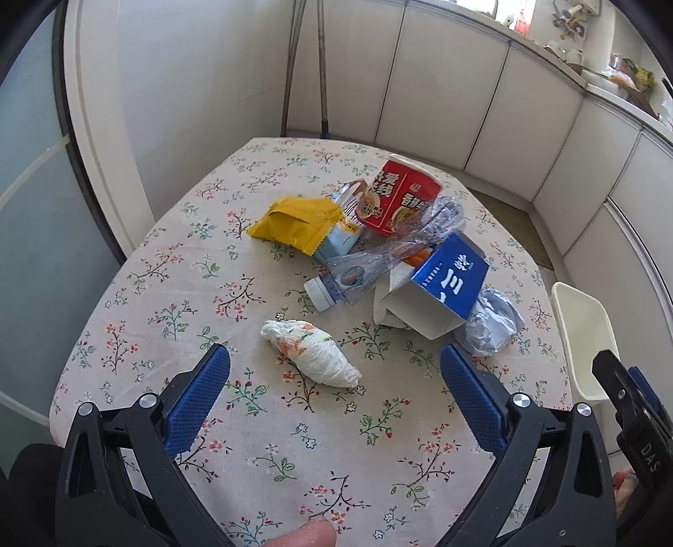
**Question:** Please compute the straight-line distance between pixel 266,308 and pixel 461,179. I need it in centimeters. Just the number.
**Answer:** 108.8

**Question:** Estimate depth: pixel 219,277. I need it in centimeters. Just the number.
**Answer:** 26.4

**Question:** Find the depth of pixel 457,386. I need it in centimeters. Just the number.
**Answer:** 8.8

